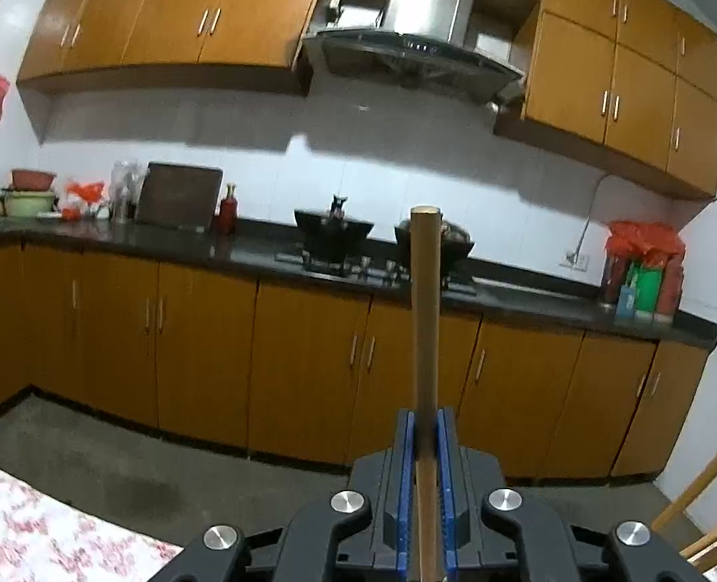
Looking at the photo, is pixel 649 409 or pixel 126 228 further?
pixel 126 228

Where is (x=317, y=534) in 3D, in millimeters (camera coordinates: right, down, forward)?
(-9, 44, 65)

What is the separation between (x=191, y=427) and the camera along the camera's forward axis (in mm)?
1448

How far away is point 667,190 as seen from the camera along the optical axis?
1654 millimetres

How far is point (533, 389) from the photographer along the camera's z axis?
1.392 m

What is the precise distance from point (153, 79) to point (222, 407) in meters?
1.518

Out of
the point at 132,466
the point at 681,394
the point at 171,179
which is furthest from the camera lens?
the point at 171,179

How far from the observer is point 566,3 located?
1.301m

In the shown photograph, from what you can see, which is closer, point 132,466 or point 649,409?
point 132,466

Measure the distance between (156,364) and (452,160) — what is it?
60.07 inches

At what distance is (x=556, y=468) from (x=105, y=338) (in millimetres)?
1895

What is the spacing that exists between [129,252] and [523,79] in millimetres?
1631

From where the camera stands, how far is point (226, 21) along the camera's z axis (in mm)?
1355

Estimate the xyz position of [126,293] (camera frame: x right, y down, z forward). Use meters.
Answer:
(-0.861, -0.003, 1.349)

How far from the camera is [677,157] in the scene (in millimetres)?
1408

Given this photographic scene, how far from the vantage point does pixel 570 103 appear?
1.396m

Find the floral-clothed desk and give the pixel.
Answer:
[26,558]

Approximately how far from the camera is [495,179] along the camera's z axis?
181.9 cm
